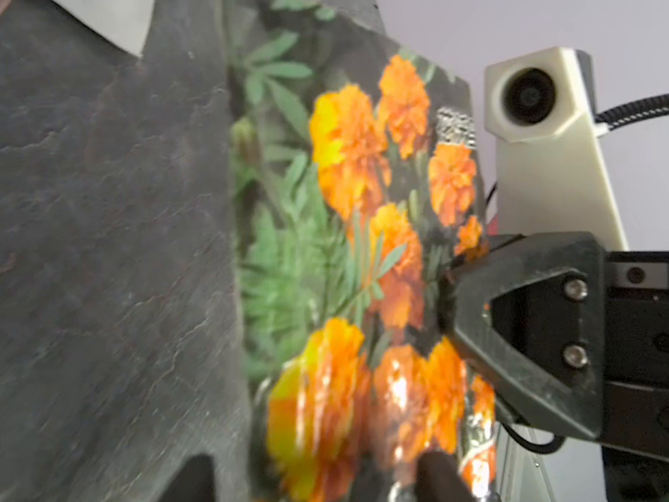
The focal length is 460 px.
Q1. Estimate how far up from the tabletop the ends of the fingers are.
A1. Around 107 millimetres.

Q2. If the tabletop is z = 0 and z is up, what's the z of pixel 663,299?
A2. Around 177 millimetres.

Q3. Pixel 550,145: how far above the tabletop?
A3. Around 157 millimetres.

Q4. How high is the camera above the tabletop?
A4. Around 169 millimetres.

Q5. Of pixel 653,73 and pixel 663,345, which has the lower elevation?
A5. Pixel 663,345.

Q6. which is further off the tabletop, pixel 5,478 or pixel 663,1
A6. Pixel 663,1.

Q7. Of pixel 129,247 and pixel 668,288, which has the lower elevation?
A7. Pixel 129,247.

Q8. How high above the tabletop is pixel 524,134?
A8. Around 150 millimetres.

